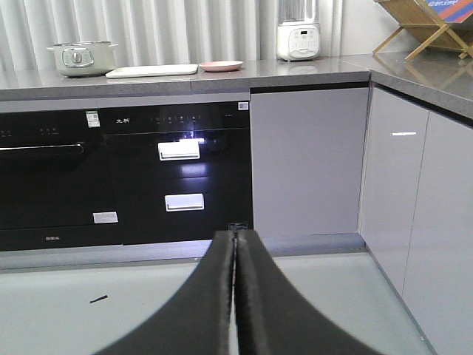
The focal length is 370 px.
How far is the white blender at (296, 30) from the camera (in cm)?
176.2
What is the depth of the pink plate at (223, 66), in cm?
158.6
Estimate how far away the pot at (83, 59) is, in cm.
146.9
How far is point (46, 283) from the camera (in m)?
1.585
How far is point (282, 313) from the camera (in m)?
0.073
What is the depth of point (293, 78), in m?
1.409
